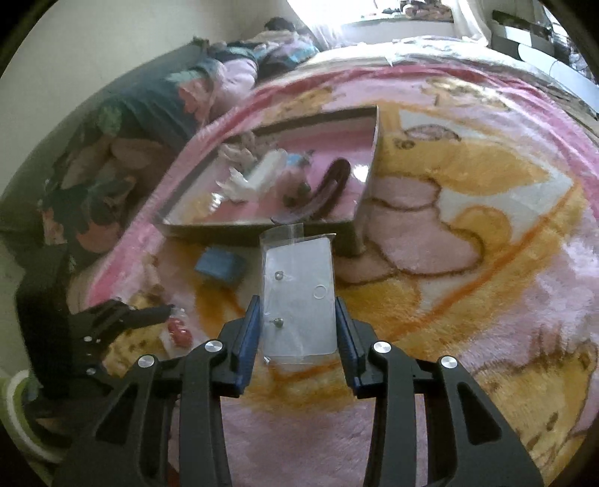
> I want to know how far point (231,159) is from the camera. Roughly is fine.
33 cm.
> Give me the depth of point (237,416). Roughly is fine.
12 cm.
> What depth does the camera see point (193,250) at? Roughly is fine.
27 cm.
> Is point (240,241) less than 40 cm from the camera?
Yes.
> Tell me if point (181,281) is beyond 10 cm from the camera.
Yes.
